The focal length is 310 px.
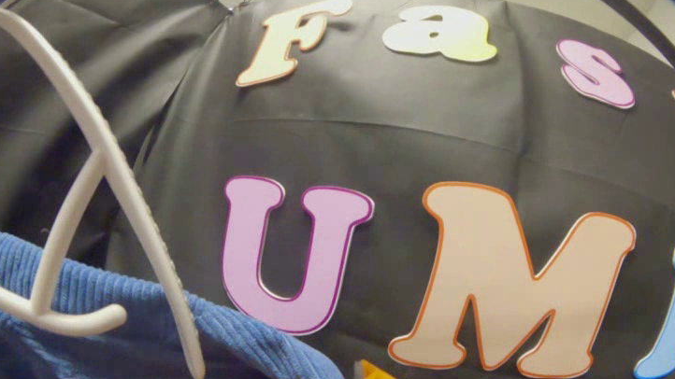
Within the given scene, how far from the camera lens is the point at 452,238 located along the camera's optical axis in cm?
36.0

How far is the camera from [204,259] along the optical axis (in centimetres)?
49.5

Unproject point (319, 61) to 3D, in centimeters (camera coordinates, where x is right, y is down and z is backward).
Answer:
(-3.9, -31.9, -59.1)

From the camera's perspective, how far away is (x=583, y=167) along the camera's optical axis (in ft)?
1.177

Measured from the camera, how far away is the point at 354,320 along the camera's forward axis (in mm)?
376

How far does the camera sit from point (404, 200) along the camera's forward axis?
1.371 ft

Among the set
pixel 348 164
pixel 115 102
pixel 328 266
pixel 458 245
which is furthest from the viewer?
pixel 115 102

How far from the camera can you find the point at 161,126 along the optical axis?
2.225 ft

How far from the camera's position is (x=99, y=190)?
0.542 meters

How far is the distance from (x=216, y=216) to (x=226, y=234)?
2.03 inches

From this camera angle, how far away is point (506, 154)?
0.400m

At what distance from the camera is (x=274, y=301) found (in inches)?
16.58

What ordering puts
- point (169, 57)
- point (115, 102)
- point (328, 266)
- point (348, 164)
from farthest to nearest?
point (169, 57) > point (115, 102) > point (348, 164) > point (328, 266)

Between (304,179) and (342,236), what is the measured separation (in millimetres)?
131

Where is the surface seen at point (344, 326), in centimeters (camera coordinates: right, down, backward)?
(1.0, 21.7, -37.7)

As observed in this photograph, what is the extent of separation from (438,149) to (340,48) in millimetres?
359

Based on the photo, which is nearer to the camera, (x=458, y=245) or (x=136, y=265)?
(x=458, y=245)

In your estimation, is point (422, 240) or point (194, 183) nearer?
point (422, 240)

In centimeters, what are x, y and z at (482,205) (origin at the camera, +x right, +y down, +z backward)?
(18.9, 1.8, -35.6)

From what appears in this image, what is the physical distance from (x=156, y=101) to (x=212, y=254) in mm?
525

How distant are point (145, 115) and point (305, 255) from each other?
611 millimetres

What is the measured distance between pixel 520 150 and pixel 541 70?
25.6 cm

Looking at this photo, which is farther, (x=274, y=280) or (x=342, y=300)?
(x=274, y=280)
